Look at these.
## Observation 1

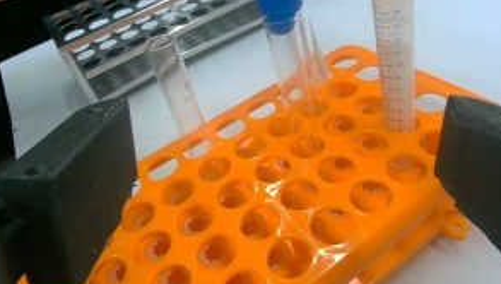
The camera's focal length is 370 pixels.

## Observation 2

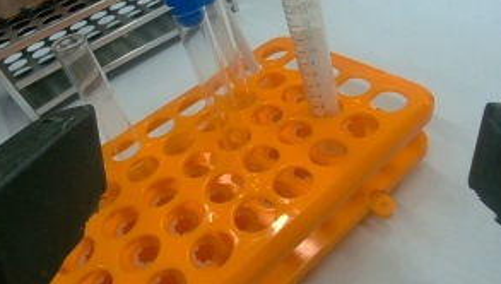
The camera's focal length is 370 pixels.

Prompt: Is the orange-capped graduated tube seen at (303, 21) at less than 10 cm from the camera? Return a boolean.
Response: false

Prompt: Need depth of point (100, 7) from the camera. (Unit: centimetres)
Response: around 33.1 cm

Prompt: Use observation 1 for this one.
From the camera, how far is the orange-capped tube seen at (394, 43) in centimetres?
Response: around 15.6 cm

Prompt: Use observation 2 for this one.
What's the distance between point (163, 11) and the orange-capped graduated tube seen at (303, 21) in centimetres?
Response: around 25.1 cm

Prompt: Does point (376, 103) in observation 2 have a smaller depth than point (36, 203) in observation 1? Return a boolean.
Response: false

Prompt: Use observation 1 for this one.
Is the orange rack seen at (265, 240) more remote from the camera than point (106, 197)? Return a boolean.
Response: true

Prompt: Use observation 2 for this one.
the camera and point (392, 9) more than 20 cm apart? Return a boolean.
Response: true

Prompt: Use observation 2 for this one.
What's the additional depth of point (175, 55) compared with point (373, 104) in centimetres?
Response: around 18.2 cm

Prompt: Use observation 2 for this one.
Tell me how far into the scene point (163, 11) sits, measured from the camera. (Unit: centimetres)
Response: around 36.7 cm

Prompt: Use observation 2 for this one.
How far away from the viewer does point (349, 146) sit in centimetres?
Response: around 17.1 cm

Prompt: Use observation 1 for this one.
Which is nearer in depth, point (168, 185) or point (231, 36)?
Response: point (168, 185)

